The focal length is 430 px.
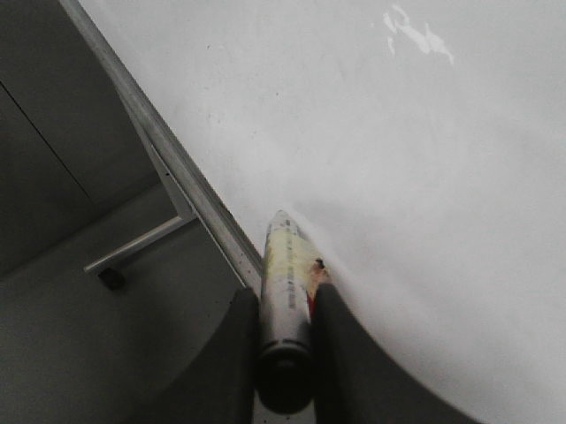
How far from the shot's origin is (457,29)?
0.174 metres

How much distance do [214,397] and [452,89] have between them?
15.4 cm

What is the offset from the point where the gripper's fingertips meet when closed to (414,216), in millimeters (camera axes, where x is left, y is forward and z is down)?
(-56, 74, -26)

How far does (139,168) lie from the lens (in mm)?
1226

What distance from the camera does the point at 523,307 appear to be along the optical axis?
0.534 ft

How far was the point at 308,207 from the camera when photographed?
23.4 cm

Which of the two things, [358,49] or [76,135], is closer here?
[358,49]

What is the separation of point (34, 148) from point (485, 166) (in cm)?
103.6

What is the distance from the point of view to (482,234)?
0.563 ft

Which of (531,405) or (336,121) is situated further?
(336,121)

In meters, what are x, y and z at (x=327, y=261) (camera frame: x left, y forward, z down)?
(-0.022, 0.227, 0.031)

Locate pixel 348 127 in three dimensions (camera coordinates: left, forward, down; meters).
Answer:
(-0.031, 0.212, -0.037)

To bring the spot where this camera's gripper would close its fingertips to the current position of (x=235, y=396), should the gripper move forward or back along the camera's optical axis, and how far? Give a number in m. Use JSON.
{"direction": "back", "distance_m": 0.050}

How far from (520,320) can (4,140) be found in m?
1.027

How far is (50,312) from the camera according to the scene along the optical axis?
47.03 inches

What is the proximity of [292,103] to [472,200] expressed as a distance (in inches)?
4.30

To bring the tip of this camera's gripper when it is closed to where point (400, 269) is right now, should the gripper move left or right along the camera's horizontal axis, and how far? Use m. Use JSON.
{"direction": "right", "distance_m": 0.051}

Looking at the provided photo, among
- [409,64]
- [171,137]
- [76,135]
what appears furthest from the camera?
[76,135]

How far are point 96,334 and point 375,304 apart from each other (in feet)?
3.719

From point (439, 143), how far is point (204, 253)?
112.8cm

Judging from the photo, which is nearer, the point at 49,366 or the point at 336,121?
the point at 336,121

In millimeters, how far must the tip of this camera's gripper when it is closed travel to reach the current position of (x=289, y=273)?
18

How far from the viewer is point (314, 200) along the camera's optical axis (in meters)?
0.231

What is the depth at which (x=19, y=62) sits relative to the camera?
32.06 inches

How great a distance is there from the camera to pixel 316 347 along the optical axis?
0.319 feet

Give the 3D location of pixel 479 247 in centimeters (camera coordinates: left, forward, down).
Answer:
(-7.7, 17.3, 1.8)

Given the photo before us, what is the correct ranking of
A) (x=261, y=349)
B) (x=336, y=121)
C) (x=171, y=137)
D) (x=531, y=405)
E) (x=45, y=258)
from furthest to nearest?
1. (x=45, y=258)
2. (x=171, y=137)
3. (x=336, y=121)
4. (x=531, y=405)
5. (x=261, y=349)
